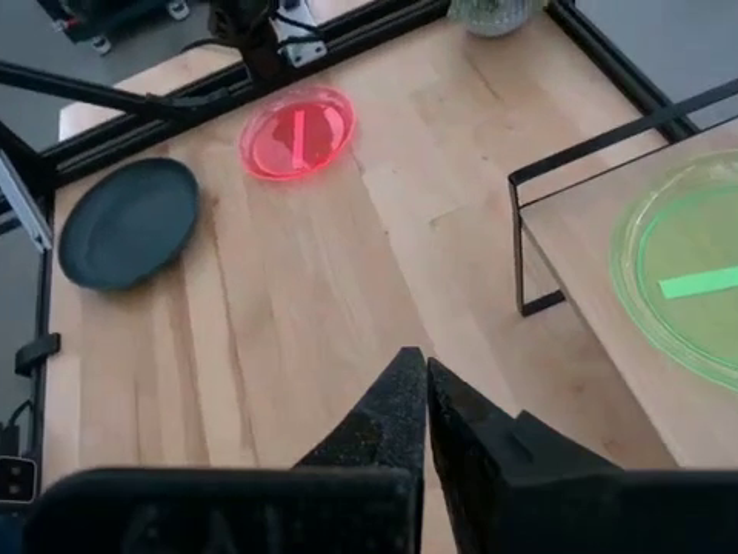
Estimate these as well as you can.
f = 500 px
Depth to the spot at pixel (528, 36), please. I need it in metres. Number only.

0.618

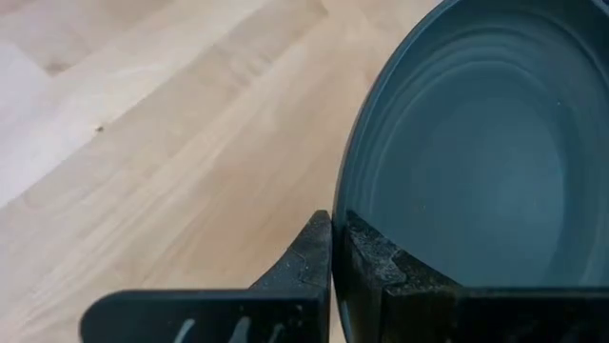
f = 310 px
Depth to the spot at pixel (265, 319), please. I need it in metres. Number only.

0.036

